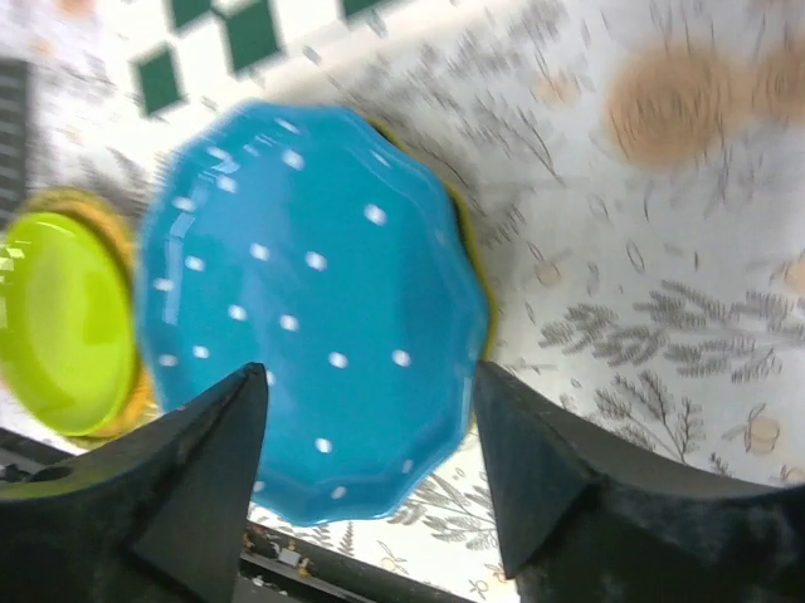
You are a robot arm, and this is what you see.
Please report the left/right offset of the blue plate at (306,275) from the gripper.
3.1 cm left.

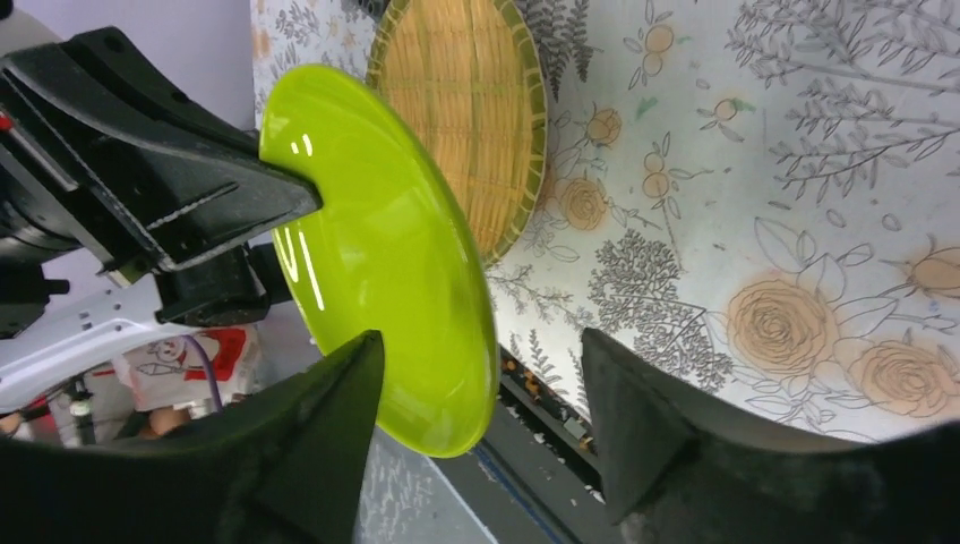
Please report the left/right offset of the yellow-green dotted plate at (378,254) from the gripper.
4.2 cm left.

